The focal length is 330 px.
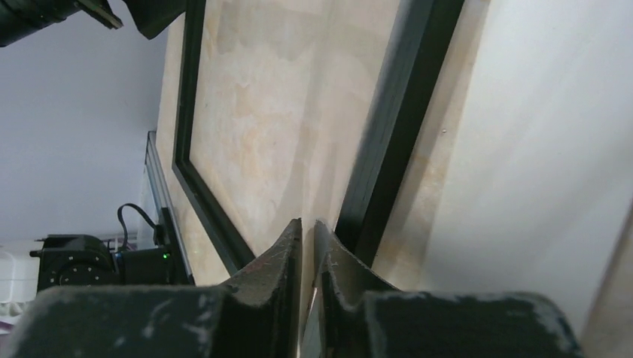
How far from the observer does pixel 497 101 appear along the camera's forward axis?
0.103 m

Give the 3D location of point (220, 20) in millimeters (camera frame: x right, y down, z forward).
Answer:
(-91, -151, 309)

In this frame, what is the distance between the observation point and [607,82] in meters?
0.081

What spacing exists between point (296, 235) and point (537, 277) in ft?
0.259

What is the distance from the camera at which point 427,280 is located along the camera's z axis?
12.5 centimetres

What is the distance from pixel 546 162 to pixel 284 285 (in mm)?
81

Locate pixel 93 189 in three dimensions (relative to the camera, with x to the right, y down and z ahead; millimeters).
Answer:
(-452, 22, 656)

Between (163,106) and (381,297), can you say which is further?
(163,106)

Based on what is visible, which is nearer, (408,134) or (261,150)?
(408,134)

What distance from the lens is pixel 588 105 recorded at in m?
0.084

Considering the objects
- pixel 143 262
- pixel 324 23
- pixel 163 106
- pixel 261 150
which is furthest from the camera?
pixel 163 106

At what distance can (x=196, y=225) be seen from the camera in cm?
38.1

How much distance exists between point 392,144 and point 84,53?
58.8 cm

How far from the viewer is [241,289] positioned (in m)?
0.073

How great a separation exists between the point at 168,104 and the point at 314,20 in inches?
14.96

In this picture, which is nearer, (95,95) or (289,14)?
(289,14)

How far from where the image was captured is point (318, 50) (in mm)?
182

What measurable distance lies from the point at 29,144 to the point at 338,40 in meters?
0.635

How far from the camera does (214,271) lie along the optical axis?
0.334m

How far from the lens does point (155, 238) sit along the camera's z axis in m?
0.495

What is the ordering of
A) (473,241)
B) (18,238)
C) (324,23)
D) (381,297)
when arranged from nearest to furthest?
(381,297)
(473,241)
(324,23)
(18,238)

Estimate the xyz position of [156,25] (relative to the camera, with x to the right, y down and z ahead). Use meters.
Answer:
(-0.182, -0.173, 0.367)
